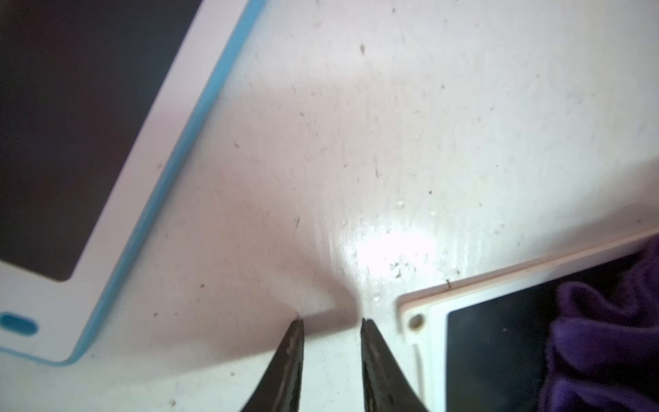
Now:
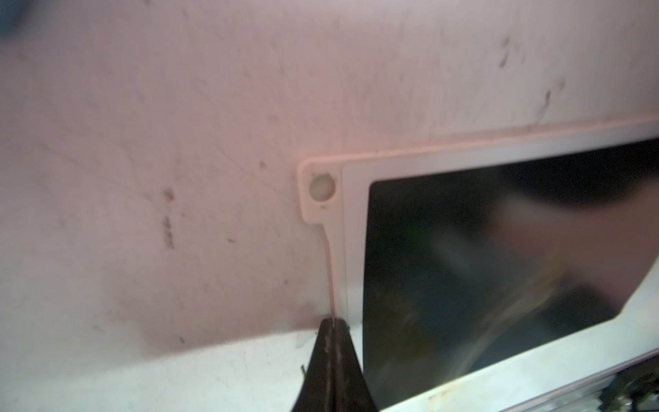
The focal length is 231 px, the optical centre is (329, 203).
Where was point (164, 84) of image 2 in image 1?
[170, 351]
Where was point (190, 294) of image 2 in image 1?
out of view
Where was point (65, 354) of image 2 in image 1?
out of view
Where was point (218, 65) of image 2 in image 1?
[199, 335]
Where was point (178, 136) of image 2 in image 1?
[179, 373]
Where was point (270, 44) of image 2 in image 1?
[227, 318]
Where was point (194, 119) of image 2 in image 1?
[188, 363]
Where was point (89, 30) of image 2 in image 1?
[132, 339]
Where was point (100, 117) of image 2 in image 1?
[137, 374]
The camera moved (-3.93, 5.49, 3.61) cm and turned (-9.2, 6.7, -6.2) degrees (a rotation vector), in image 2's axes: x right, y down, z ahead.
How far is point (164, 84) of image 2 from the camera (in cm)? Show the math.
Same point in image 1: (170, 351)
Lens distortion: small, but non-square pixels can throw off triangulation
Depth ≈ 4.9 cm
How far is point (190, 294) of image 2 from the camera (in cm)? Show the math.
Same point in image 1: out of view, so can't triangulate
Depth ≈ 7.3 cm
